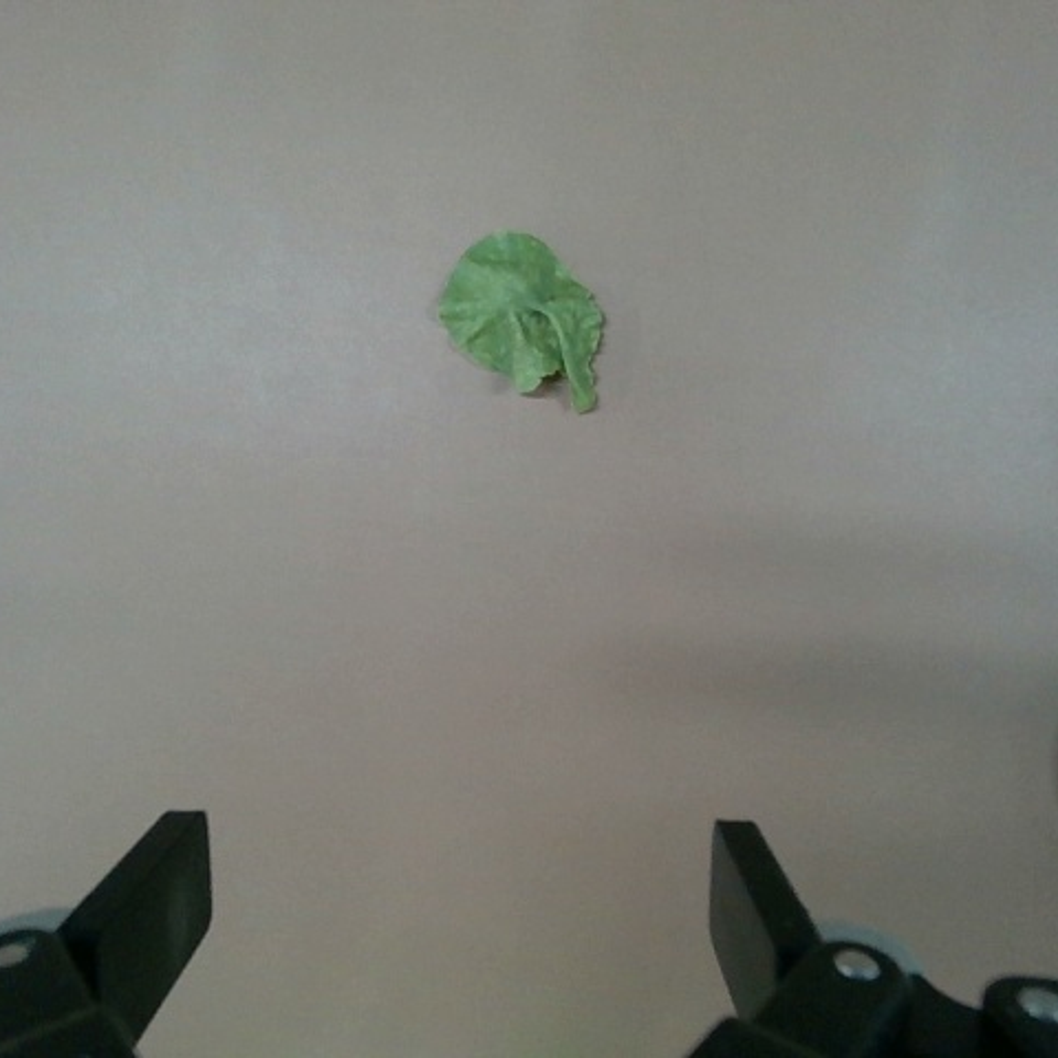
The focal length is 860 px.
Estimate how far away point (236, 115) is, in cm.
59.2
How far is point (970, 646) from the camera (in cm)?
62.6
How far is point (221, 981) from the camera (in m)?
0.684
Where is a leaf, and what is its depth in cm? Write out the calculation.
Location: (516, 309)
Opposite edges: (456, 264), (592, 359)
Span in the image = sqrt((592 - 456)^2 + (359 - 264)^2) = 166 px
Actual span ≈ 11.6 cm
Distance = focal length * actual span / span in the image = 860 * 11.6 / 166 = 60.1 cm
